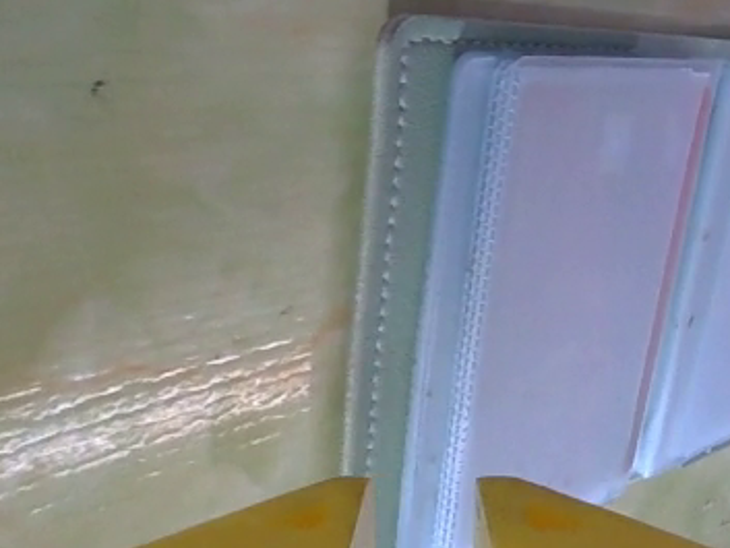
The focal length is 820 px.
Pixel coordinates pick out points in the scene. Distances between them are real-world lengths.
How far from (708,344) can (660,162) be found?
5.6 cm

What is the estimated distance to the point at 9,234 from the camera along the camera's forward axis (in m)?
0.099

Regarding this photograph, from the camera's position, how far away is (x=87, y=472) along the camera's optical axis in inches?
4.58

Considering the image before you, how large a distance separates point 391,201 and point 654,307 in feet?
0.238

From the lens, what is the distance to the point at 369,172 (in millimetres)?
120

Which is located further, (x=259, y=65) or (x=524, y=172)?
(x=524, y=172)

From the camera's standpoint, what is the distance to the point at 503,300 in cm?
13.7

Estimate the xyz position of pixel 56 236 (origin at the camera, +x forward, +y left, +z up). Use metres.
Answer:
(0.102, 0.038, 0.005)

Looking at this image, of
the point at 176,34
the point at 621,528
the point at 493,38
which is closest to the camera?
the point at 621,528

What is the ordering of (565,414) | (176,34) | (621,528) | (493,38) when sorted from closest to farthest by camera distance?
(621,528), (176,34), (493,38), (565,414)

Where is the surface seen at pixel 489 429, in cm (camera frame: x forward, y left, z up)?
(14.6, -2.2, -2.7)

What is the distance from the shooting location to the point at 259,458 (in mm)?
132

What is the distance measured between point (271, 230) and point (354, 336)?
26 millimetres

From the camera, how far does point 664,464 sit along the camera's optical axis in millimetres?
190

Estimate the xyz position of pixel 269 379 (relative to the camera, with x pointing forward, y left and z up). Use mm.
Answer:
(128, 14, -16)

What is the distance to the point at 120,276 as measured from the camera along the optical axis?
10.9 centimetres

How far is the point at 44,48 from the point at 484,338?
81mm

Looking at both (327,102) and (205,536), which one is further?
(327,102)

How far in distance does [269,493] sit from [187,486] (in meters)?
0.015

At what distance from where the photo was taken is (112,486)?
0.392ft

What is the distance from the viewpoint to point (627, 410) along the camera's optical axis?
0.563ft

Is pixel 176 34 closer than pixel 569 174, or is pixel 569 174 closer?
pixel 176 34

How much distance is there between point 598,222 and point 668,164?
0.021 metres
